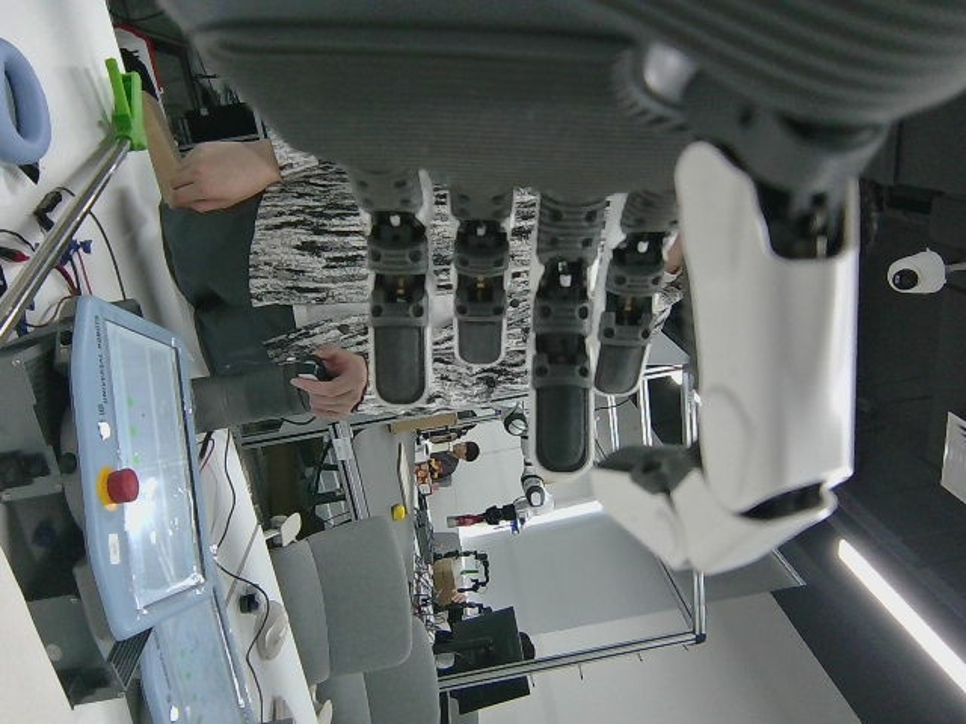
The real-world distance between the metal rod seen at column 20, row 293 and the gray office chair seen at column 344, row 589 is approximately 173 cm.
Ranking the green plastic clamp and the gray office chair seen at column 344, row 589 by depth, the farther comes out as the gray office chair.
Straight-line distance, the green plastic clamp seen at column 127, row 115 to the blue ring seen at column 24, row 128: 39 cm.
